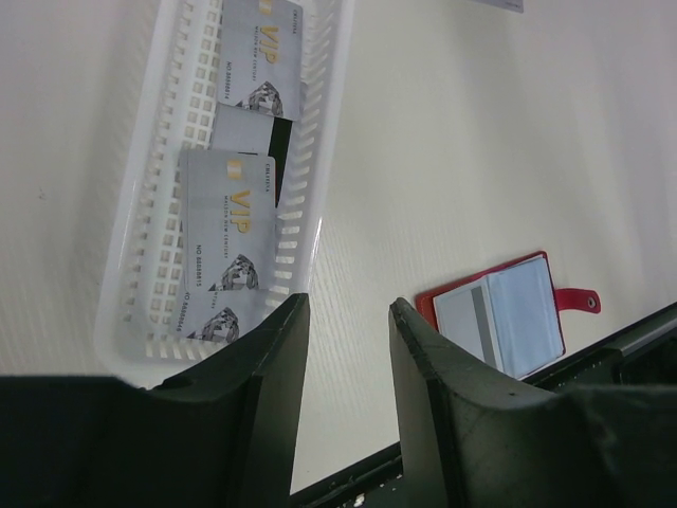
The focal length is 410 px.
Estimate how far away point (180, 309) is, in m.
0.245
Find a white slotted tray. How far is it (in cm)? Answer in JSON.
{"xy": [144, 279], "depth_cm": 23.8}
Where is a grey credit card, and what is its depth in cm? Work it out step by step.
Pixel: (259, 66)
Edge pixels: (221, 58), (301, 60)
Span in the image = √((301 − 221)² + (60 − 58)²) = 80 px
Real span ≈ 5.4 cm
Depth = focal length × real span ÷ span in the image = 410 × 5.4 ÷ 80 = 27.7 cm
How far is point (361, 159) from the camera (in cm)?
30.7
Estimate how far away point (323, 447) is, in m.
0.288
